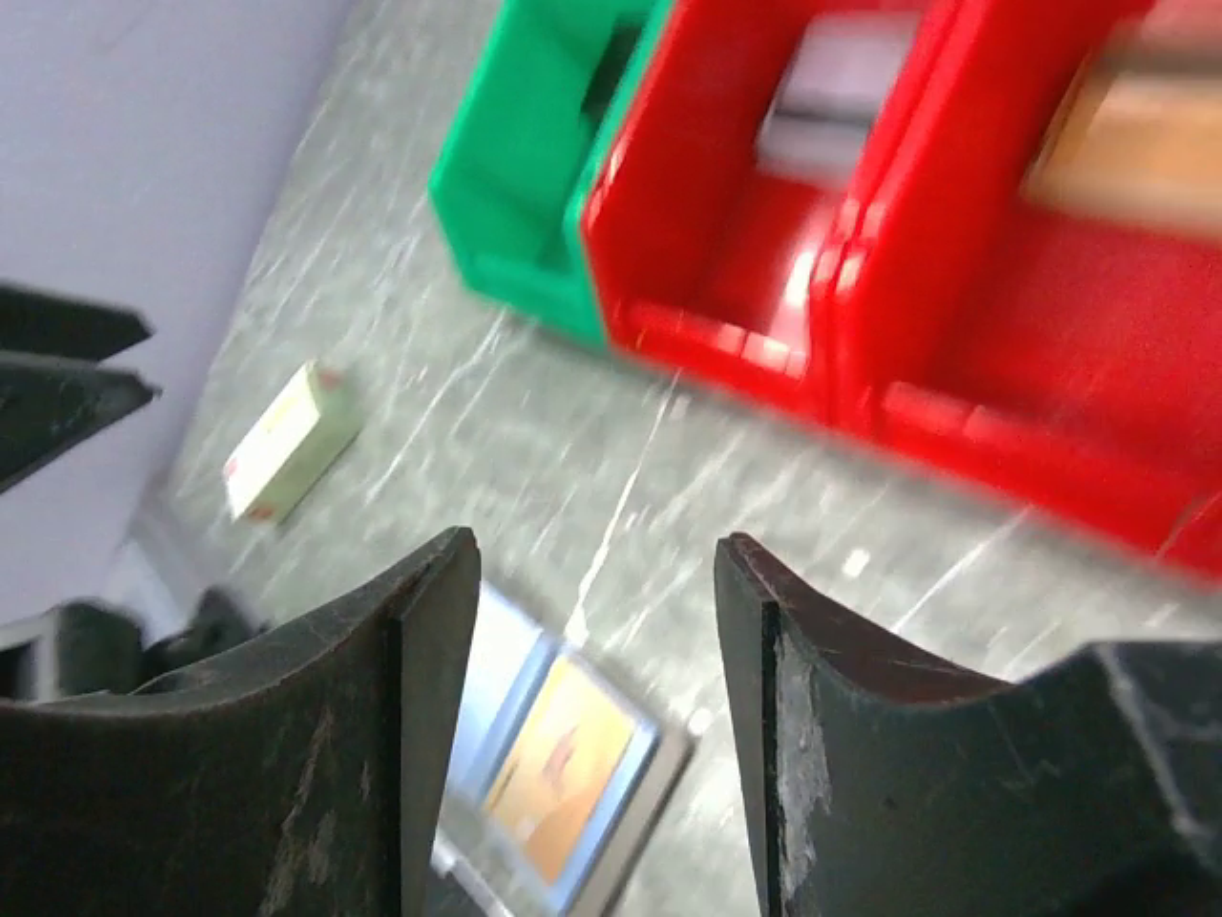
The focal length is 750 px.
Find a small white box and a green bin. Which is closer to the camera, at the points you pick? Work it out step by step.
Small white box: pixel (312, 421), depth ~ 49.5 cm
Green bin: pixel (562, 67), depth ~ 40.1 cm
Depths: 40.1 < 49.5
Answer: green bin
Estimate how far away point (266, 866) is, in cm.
6.7
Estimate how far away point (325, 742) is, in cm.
7.7
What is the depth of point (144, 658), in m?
0.459
